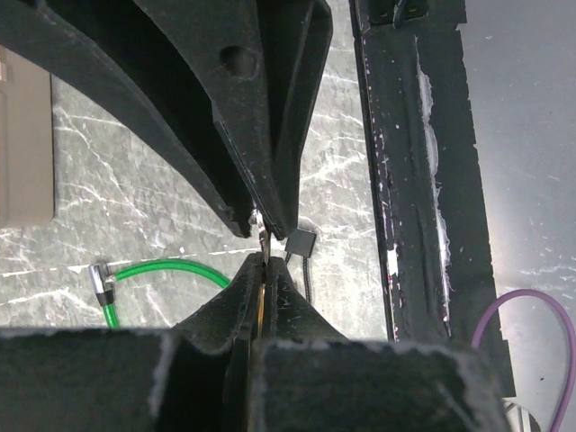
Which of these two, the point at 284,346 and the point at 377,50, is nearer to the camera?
the point at 284,346

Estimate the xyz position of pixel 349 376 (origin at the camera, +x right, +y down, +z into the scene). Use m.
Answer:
(0.005, 0.013, 0.032)

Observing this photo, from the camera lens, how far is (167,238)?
1.720 feet

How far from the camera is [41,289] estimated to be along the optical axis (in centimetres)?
55.5

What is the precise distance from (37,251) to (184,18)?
1.977 ft

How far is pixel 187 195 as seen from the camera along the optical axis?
52.1 centimetres

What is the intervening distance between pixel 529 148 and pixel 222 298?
0.47 m

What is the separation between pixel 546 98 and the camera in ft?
1.46

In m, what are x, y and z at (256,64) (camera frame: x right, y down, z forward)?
(-0.007, -0.033, 0.085)

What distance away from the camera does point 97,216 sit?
0.54m

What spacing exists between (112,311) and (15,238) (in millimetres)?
193

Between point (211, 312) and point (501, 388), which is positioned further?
point (501, 388)

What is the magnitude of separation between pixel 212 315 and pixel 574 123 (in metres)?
0.51

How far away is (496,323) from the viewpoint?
0.45 metres

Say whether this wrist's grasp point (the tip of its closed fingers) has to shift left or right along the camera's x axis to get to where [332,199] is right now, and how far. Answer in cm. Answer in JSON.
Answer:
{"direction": "right", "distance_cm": 6.3}

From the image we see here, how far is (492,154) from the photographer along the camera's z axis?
455mm

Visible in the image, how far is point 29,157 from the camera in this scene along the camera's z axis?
50.2 cm

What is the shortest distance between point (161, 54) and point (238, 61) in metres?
0.03

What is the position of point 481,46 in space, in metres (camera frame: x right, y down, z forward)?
(0.229, -0.201, 0.460)

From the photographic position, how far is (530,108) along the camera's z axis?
44.9cm

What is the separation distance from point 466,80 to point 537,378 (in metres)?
0.35

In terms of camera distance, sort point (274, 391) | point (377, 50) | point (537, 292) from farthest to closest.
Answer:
point (377, 50)
point (537, 292)
point (274, 391)

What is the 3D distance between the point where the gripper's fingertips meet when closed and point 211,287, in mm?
382

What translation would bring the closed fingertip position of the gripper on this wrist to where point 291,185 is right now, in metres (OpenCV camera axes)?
(0.008, -0.029, -0.013)

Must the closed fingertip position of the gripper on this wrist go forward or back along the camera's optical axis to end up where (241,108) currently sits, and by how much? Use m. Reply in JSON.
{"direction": "back", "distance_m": 0.054}

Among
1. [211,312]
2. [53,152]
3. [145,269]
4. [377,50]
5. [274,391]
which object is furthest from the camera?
[53,152]
